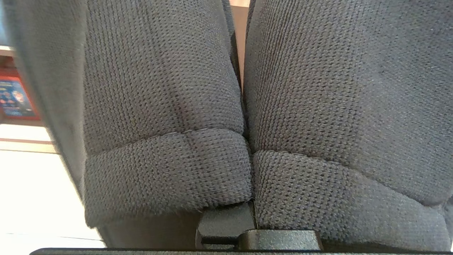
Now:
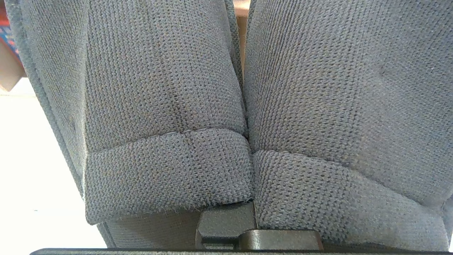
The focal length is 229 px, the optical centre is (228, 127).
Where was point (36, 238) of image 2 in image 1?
out of view
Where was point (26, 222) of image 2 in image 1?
out of view
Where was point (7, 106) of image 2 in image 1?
out of view
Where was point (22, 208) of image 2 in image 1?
out of view
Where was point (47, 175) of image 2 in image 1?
out of view
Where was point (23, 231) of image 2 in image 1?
out of view
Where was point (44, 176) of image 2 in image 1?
out of view
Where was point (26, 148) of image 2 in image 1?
out of view
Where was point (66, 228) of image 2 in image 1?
out of view
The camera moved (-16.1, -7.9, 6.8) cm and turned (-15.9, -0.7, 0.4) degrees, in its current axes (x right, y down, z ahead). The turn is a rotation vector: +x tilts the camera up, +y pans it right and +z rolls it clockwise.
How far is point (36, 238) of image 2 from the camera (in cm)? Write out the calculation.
Same point in image 1: out of view, so can't triangulate
Depth by eye ≈ 60.3 cm
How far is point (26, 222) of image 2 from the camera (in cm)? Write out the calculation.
Same point in image 1: out of view, so can't triangulate
Depth by eye ≈ 62.1 cm
